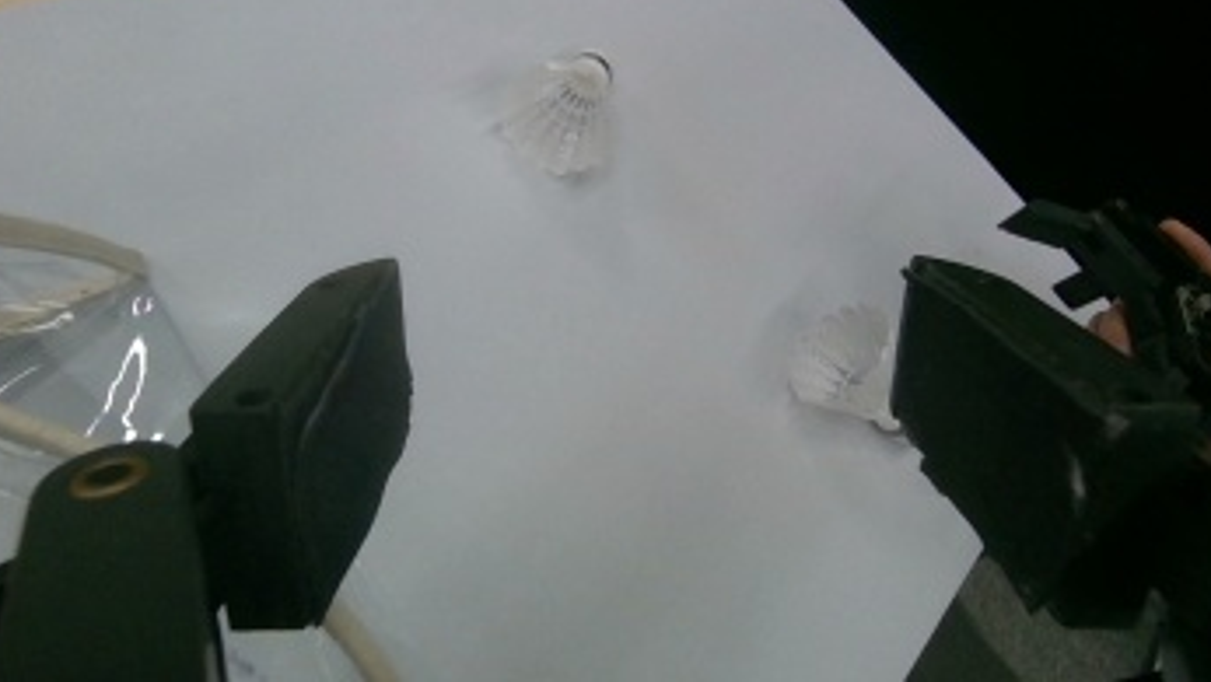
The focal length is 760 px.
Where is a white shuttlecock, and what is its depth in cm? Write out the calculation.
Pixel: (554, 131)
Edge pixels: (536, 162), (609, 68)
Size in the image = √((609 − 536)² + (162 − 68)²) = 119 px
Actual size ≈ 6.8 cm
Distance from the camera = focal length × actual size / size in the image = 760 × 6.8 / 119 = 43.4 cm
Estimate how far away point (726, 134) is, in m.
0.477
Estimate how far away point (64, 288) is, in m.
0.295
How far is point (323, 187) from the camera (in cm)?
35.8
